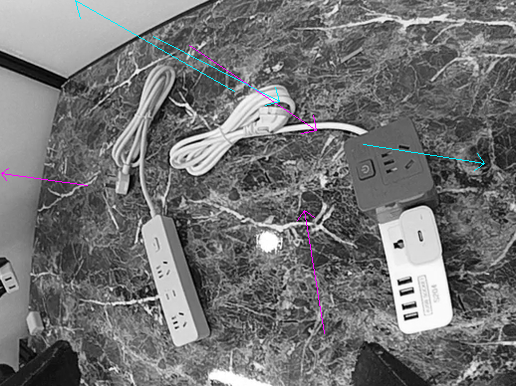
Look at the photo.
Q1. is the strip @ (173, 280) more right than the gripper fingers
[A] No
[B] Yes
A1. A

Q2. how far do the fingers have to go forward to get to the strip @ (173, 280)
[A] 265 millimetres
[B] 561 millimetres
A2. A

